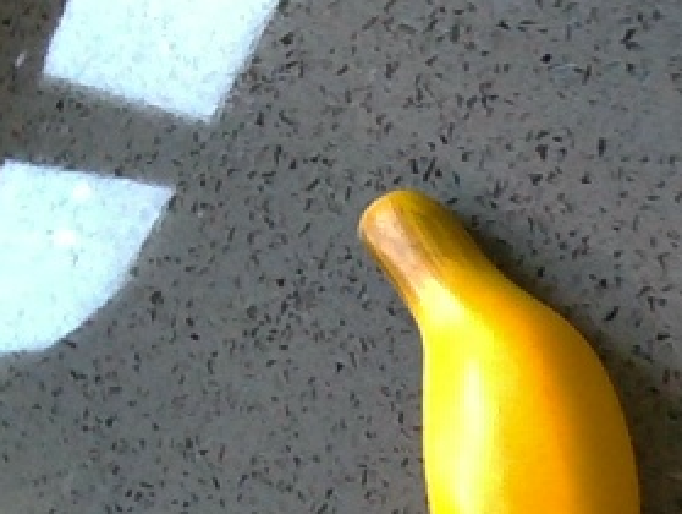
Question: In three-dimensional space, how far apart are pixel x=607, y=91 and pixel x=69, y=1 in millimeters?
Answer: 129 mm

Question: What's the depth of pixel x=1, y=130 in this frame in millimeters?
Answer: 249 mm

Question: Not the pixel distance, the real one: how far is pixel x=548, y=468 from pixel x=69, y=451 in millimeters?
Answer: 131 mm

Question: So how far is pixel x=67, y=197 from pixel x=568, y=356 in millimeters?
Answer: 132 mm

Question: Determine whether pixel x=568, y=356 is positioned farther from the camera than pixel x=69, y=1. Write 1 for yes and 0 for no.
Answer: 0

